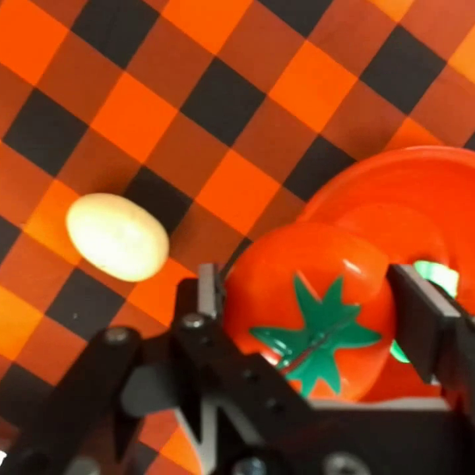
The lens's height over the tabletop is thirty-one centimetres.
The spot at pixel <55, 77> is zero centimetres above the tabletop.
